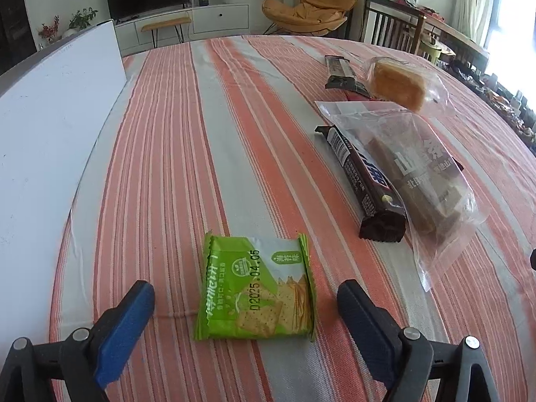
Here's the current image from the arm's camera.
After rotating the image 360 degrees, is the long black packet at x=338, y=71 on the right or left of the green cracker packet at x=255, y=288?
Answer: right
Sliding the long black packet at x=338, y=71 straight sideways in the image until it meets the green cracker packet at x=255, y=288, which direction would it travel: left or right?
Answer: left
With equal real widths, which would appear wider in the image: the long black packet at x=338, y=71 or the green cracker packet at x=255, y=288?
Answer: the green cracker packet
